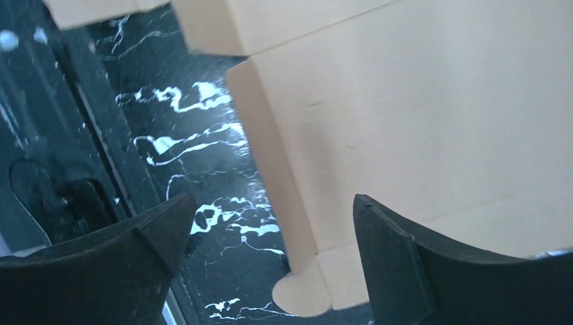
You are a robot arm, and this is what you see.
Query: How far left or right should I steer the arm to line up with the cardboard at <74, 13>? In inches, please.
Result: 6.4 inches to the left
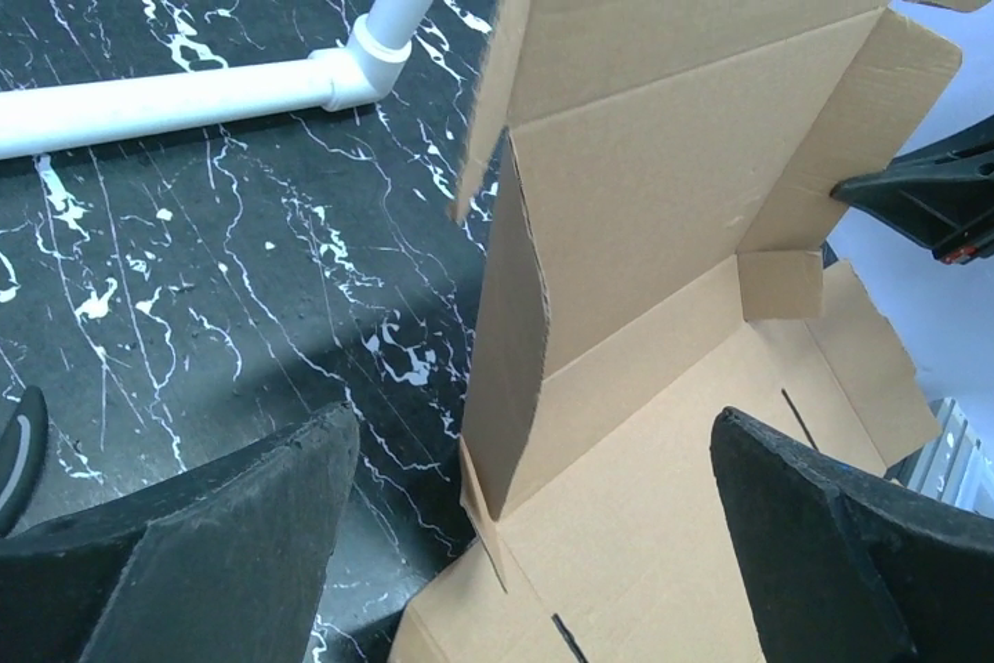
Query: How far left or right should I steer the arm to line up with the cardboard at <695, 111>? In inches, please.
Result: 2.5 inches to the right
